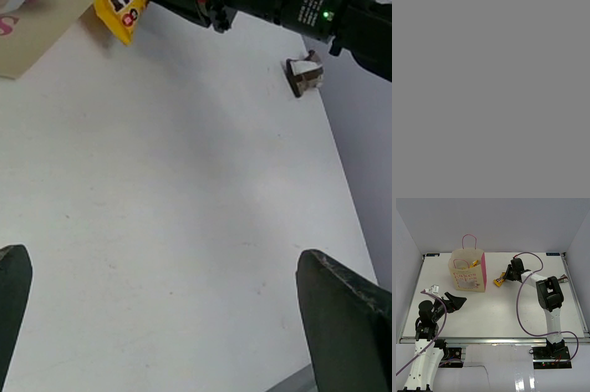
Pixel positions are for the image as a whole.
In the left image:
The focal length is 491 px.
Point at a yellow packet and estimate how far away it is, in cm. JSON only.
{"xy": [122, 9], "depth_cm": 45.6}
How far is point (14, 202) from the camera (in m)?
0.358
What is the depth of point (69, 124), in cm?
41.6
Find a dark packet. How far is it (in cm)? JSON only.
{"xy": [302, 75], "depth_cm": 76.5}
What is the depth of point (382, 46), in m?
0.414
